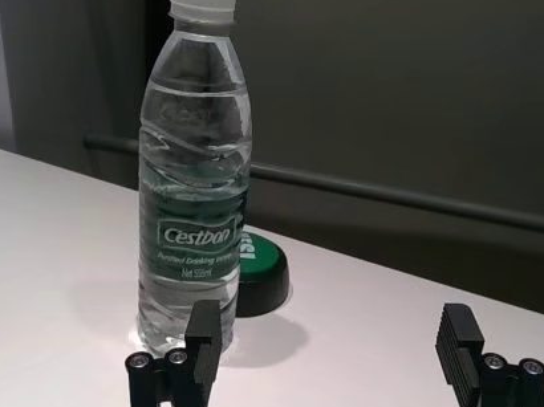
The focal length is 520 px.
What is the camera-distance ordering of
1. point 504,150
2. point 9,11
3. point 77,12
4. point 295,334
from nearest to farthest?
point 295,334
point 9,11
point 77,12
point 504,150

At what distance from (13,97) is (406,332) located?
0.54m

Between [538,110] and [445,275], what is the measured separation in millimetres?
334

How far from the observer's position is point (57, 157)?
75.6cm

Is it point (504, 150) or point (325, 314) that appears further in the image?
point (504, 150)

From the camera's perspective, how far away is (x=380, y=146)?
0.90m

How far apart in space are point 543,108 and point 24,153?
754 mm

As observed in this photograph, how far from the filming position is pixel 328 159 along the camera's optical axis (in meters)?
0.93

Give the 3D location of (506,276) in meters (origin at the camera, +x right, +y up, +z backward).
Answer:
(0.435, -0.135, -0.941)

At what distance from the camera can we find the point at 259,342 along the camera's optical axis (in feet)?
1.12

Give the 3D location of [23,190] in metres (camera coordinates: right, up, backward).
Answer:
(-0.246, 0.012, -0.532)

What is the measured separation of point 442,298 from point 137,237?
262mm

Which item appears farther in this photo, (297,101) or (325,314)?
(297,101)

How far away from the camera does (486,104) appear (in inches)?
32.74

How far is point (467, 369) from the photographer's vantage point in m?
0.14

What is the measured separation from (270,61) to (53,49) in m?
0.33

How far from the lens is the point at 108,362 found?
0.32 metres

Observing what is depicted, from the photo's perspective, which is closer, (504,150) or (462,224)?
(504,150)

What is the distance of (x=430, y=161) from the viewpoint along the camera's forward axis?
34.98 inches

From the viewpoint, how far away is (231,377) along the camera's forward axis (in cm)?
31.1

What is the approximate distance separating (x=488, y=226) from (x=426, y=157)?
0.564 feet

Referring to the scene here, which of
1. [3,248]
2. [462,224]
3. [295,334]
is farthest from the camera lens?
[462,224]

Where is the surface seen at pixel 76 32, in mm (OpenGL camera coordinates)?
(-276, 241, -777)
